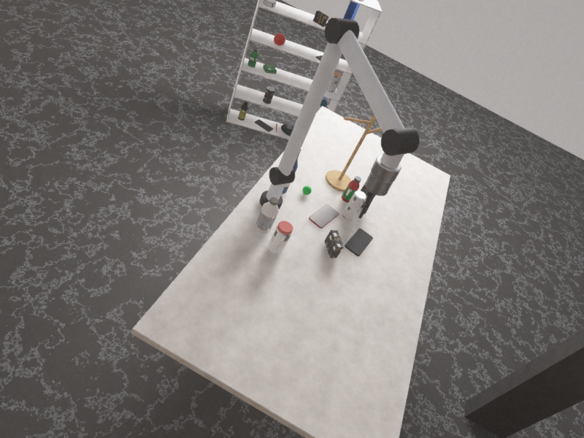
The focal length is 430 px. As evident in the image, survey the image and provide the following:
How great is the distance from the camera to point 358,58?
1.187m

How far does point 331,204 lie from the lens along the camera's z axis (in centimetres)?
186.1

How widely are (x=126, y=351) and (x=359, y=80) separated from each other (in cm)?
155.5

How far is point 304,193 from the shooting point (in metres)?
1.838

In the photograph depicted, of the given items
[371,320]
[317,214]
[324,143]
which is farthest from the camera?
[324,143]

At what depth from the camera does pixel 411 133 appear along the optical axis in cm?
111.6

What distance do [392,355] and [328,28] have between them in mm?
1052

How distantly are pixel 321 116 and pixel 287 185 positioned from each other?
73.9 cm

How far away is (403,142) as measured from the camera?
1095 millimetres

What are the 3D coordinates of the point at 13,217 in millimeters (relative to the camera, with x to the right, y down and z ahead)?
(-1437, -6, 2201)

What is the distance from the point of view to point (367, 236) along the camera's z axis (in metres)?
1.786

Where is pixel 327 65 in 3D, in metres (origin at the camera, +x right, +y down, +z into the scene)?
(0.107, -0.465, 1.292)

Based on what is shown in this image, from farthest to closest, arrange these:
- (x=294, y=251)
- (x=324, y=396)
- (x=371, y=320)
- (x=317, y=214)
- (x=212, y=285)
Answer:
(x=317, y=214)
(x=294, y=251)
(x=371, y=320)
(x=212, y=285)
(x=324, y=396)

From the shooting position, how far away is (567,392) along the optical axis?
1.916 meters

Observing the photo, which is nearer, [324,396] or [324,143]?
[324,396]

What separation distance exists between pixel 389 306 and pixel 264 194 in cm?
64.5

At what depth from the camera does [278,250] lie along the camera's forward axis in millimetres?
1539

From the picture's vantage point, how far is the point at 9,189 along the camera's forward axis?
7.576 ft

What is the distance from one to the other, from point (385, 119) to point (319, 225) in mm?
679

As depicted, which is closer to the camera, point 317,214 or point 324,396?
point 324,396

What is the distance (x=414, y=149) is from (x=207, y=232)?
1.678 m

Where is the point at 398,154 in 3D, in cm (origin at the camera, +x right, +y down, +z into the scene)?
(28.1, -17.0, 112.2)

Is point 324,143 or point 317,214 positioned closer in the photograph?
point 317,214
